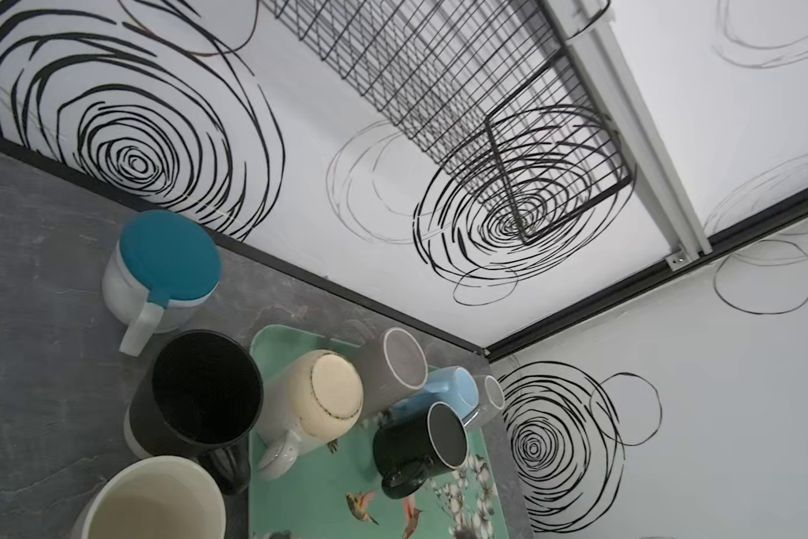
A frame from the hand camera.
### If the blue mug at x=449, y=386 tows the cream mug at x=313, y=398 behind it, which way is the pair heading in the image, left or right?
right

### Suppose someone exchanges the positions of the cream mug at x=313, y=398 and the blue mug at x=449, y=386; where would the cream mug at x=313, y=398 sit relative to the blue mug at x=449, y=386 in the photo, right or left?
right

